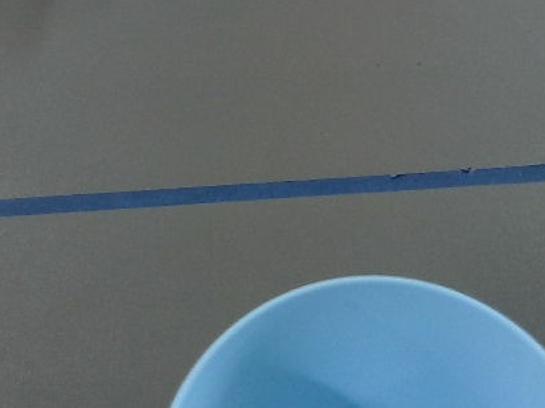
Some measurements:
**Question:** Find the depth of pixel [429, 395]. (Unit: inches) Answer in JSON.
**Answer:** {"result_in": 5.6}

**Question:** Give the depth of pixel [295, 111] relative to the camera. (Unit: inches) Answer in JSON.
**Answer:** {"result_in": 11.6}

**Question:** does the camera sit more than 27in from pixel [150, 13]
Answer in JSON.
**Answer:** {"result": false}

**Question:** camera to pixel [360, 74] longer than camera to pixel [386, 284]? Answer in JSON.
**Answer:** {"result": true}

